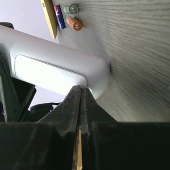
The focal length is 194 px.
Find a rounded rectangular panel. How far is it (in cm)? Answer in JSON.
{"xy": [49, 69], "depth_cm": 14.6}
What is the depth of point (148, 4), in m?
0.076
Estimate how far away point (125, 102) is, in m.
0.146
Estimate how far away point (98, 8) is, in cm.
13.8
